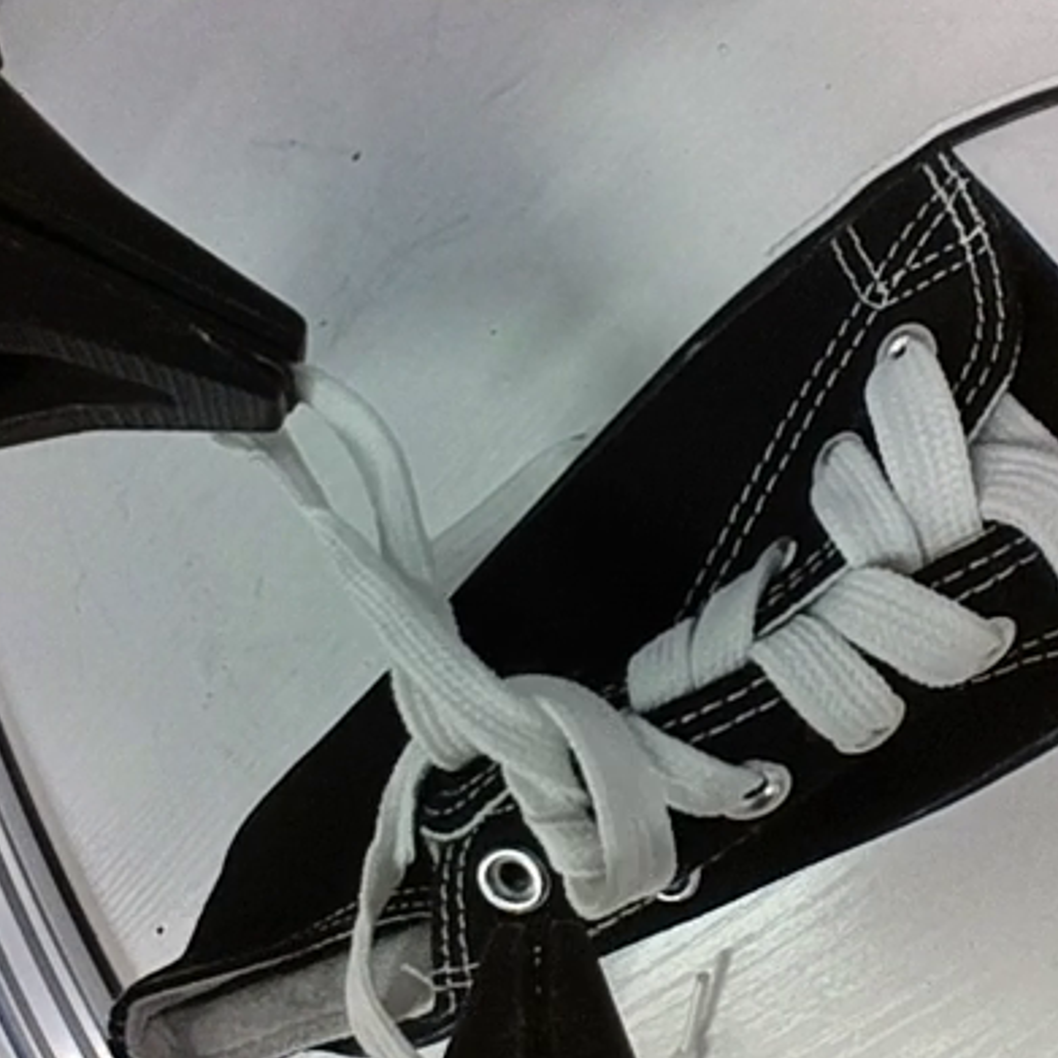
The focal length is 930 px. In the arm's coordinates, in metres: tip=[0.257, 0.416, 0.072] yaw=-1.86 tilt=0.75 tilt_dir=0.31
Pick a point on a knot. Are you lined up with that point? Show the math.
Knot: at (566, 769)
Spot straight below the gripper: (608, 920)
Gap right in the picture: about -0.004 m
Gap up in the picture: about 0.019 m
Picture right, in the arm's axes = (cos(yaw), sin(yaw)) = (cos(-1.86), sin(-1.86)) = (-0.285, -0.958)
Picture up, in the arm's axes = (-sin(yaw), cos(yaw)) = (0.958, -0.285)
Move = gap right * picture right + gap up * picture up = -0.004 * (-0.285, -0.958) + 0.019 * (0.958, -0.285) = (0.019, -0.002) m
New position = tip + move = (0.257, 0.416) + (0.019, -0.002) = (0.276, 0.414) m
Length of the move = sqrt(0.019^2 + (-0.002)^2) = 0.019 m
Lined up (within 0.02 m)? 0.019 < 0.02, so yes
